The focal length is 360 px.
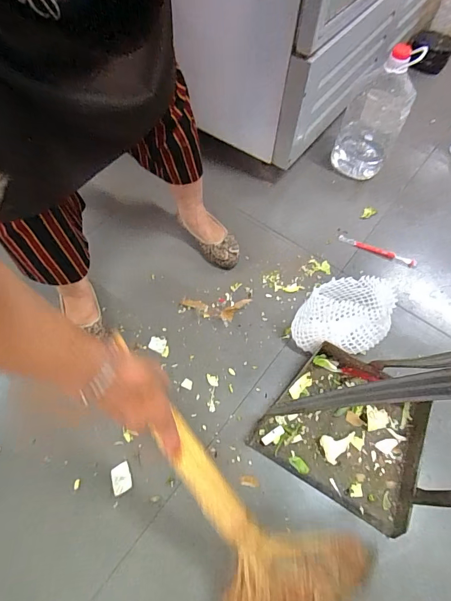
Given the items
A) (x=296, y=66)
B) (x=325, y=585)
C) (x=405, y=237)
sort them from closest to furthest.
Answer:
(x=325, y=585), (x=296, y=66), (x=405, y=237)

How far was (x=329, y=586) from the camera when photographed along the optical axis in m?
0.563

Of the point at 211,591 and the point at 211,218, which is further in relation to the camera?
the point at 211,218

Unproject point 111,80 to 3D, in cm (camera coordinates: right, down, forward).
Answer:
(-15.6, -30.0, 49.5)

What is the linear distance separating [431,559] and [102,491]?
605 mm

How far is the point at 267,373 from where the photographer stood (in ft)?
2.632

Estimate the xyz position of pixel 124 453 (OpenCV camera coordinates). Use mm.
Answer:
(-199, 302, 715)

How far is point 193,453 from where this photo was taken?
0.453 m

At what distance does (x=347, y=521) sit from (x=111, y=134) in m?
0.755

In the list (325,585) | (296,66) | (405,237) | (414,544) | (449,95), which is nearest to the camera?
(325,585)

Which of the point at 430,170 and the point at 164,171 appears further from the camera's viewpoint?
the point at 430,170

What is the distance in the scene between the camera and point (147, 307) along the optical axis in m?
0.882

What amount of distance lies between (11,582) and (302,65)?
1151 mm

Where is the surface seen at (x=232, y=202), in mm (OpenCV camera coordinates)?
(22, -292, 1083)

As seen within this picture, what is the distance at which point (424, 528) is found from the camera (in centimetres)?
64.9

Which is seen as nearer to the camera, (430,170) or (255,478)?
(255,478)

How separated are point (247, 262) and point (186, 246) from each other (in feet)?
0.541

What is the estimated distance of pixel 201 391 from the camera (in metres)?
0.781

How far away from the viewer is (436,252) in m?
0.980

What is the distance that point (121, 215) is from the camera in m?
0.987

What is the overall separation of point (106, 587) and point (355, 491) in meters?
0.472

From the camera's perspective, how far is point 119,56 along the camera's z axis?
0.487m

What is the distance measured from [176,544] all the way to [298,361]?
424 mm
